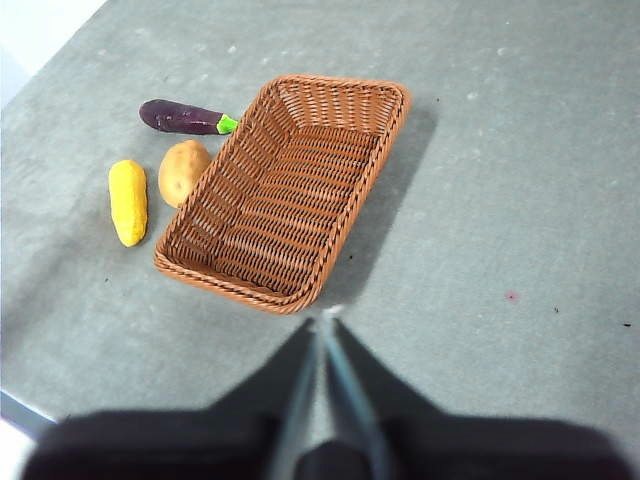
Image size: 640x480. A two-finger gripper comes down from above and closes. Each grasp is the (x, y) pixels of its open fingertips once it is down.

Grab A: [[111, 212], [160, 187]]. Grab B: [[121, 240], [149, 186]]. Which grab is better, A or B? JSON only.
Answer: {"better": "A", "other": "slips"}

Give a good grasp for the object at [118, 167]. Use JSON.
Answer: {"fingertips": [[108, 225], [164, 181]]}

